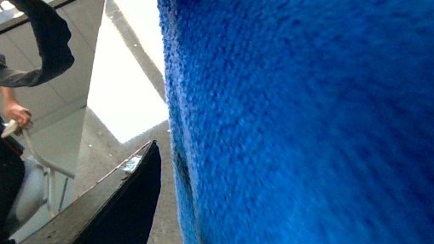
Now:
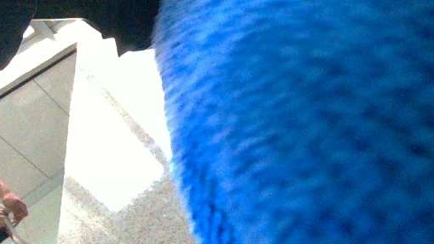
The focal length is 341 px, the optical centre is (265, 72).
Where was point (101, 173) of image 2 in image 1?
[122, 108]
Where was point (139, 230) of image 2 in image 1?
hidden
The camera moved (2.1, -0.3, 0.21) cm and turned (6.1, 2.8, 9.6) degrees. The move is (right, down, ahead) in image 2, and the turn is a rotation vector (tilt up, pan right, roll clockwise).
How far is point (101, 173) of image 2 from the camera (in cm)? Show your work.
In image 1: (122, 108)
Lens distortion: small
Corrected for the turn = (122, 108) rotated by (-6.1, -2.8, -9.6) degrees = (110, 172)
Shift in x = 110 - 101 = 9 px, too small to triangulate
Estimated depth ≈ 73.3 cm
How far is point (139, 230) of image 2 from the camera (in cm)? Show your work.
In image 1: hidden, so can't triangulate
Estimated depth ≈ 53.1 cm
